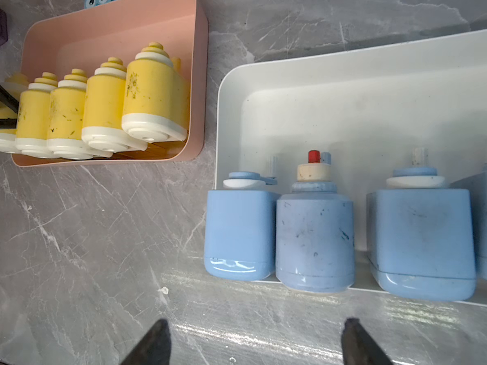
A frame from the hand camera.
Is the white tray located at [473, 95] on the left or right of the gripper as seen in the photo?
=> right
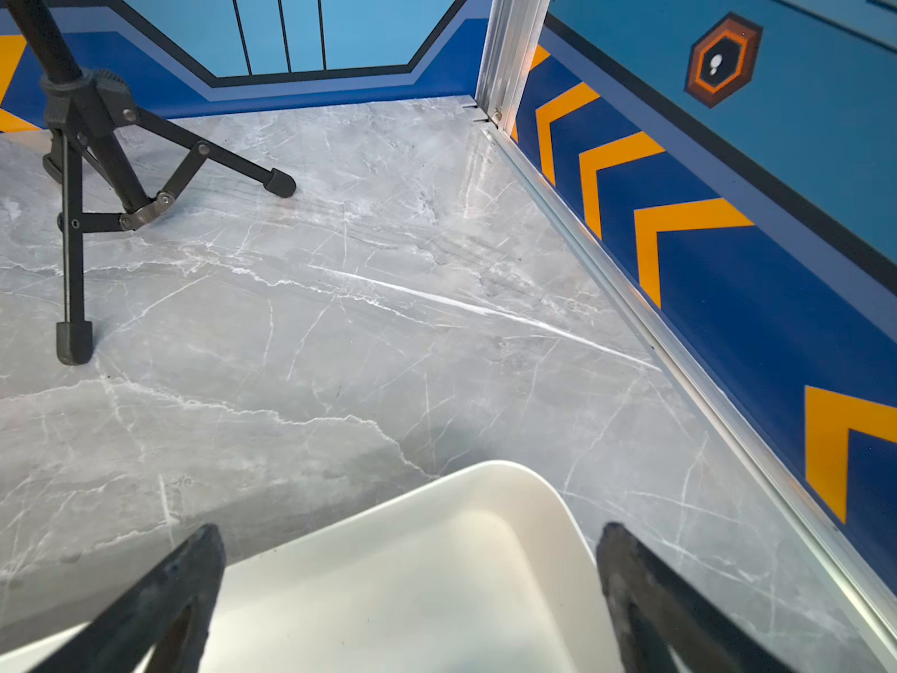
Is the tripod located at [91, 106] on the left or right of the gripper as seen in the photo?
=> left
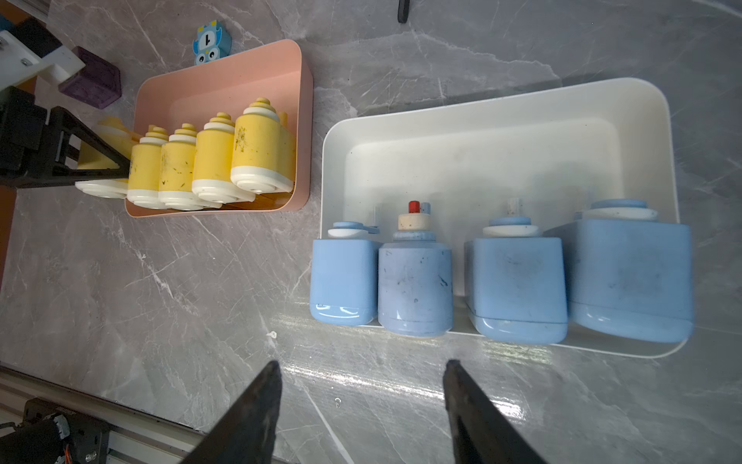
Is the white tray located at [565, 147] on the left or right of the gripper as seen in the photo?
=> right
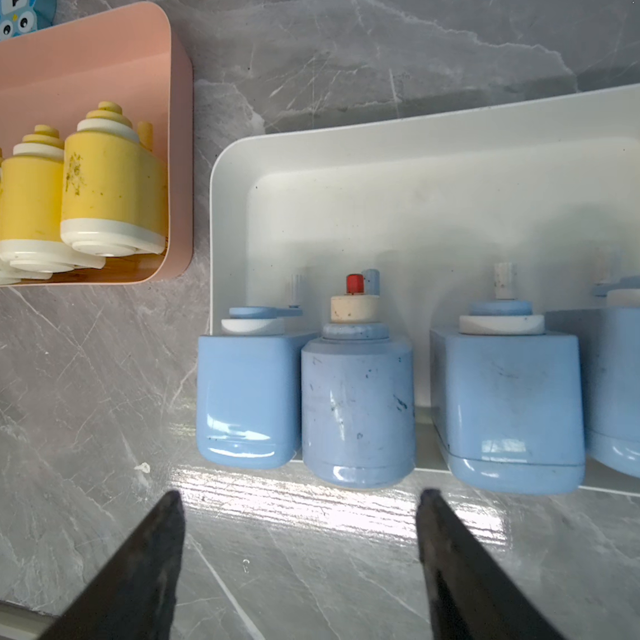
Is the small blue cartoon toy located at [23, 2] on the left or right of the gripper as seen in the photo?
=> left
